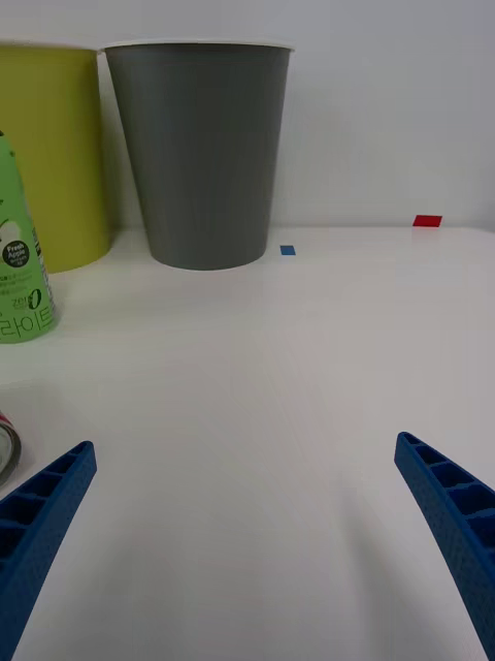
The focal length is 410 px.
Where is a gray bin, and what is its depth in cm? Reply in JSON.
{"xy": [203, 143], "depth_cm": 40.9}
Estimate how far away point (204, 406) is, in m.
0.285
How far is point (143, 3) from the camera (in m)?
0.484
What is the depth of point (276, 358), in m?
0.335
